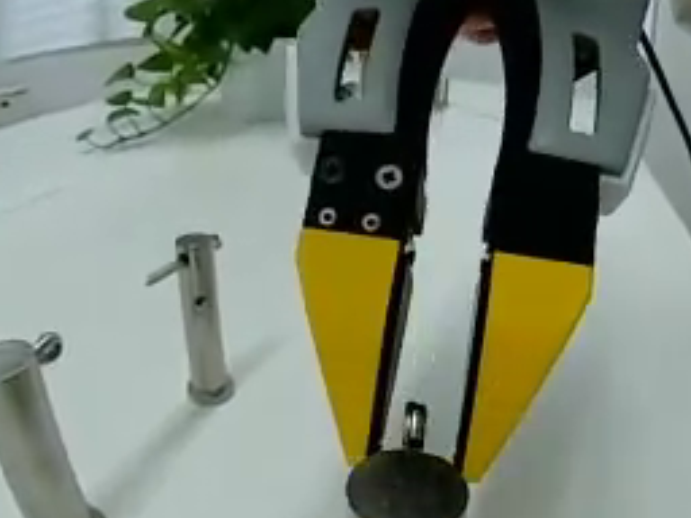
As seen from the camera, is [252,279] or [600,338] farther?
[252,279]

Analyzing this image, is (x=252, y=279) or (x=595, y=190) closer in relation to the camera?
(x=595, y=190)

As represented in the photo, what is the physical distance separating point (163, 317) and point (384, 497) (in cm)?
20.9

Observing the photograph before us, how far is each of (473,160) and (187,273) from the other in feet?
1.619

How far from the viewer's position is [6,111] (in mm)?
2693

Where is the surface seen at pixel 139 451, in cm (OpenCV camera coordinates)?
(-7.3, 6.5, 18.2)

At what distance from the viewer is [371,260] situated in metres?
0.115

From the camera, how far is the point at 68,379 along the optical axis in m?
0.221

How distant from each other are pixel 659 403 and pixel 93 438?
227 mm

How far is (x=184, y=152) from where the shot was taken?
64.5 centimetres

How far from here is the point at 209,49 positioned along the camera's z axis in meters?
0.750

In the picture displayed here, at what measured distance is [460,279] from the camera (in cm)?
31.9

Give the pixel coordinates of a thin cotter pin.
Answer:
(414, 424)

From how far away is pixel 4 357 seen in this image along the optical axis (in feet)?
0.387

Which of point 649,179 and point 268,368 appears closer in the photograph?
point 268,368

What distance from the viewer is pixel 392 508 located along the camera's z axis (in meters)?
0.086

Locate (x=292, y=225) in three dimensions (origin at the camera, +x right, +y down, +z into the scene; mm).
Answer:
(-37, -24, 399)
